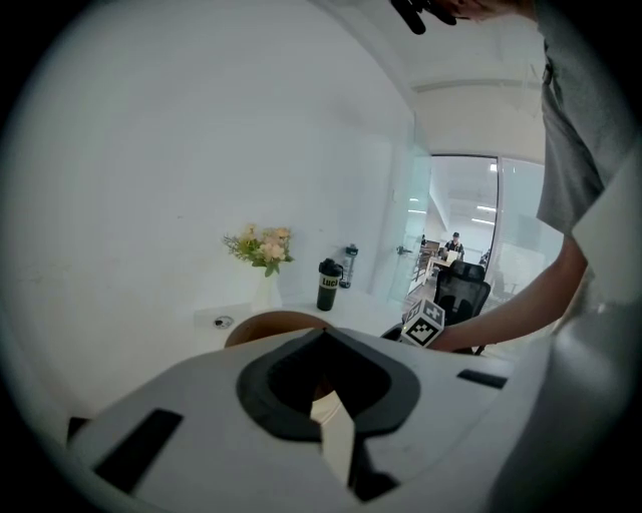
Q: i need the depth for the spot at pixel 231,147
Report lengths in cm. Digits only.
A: 38.0
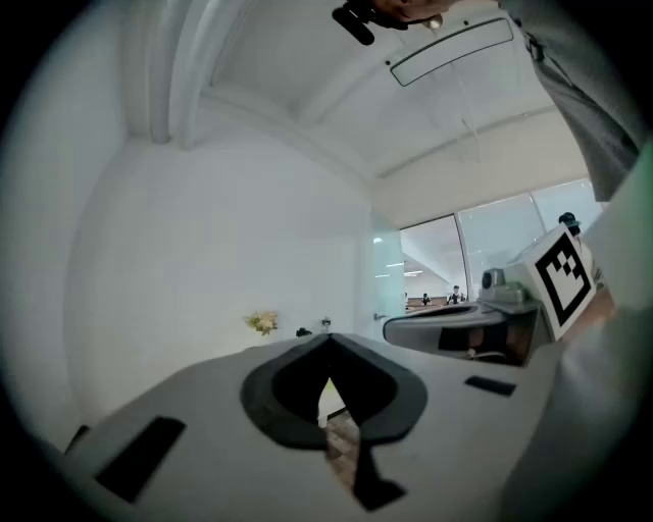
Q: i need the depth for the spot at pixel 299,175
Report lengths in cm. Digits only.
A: 128.4
